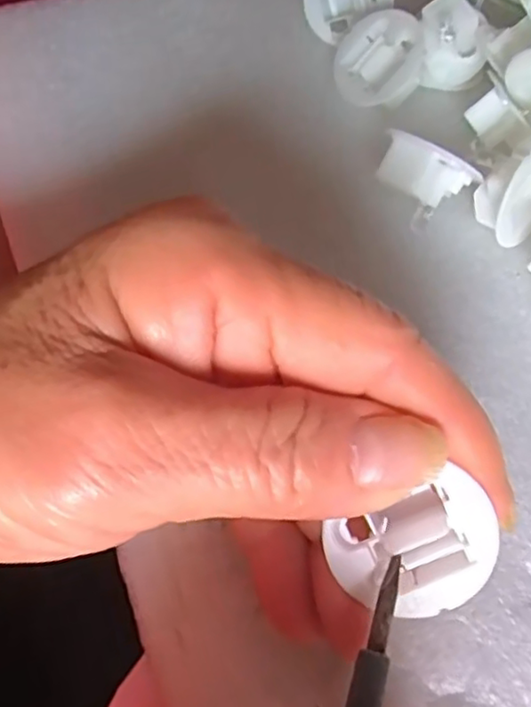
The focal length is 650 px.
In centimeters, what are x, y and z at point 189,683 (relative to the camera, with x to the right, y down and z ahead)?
(-1.6, 7.2, 14.7)

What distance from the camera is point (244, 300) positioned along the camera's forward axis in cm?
11.1

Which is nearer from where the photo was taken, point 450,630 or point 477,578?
point 477,578

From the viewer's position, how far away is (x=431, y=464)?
0.380 feet

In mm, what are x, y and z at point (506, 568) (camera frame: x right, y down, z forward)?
(56, 50, 151)

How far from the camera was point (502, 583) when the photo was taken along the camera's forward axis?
0.150 metres

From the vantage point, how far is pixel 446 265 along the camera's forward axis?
194 mm

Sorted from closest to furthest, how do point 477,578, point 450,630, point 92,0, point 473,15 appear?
point 477,578 → point 450,630 → point 473,15 → point 92,0

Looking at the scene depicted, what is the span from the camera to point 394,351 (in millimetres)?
116

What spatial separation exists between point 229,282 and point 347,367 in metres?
0.027

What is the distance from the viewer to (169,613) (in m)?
0.153

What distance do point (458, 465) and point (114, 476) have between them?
0.064 m

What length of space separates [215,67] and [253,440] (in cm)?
17.8

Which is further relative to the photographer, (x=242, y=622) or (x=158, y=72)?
(x=158, y=72)

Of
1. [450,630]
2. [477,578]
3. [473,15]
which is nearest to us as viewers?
[477,578]

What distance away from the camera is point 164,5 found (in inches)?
9.66

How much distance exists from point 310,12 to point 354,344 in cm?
17.4

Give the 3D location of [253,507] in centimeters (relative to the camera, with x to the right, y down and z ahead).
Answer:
(-0.2, 2.5, 10.9)

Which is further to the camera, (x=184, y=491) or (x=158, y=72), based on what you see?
(x=158, y=72)

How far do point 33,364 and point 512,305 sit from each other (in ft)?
0.459

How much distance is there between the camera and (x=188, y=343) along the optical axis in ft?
0.364

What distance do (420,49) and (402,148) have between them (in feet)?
0.145

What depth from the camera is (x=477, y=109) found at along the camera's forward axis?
0.678 feet
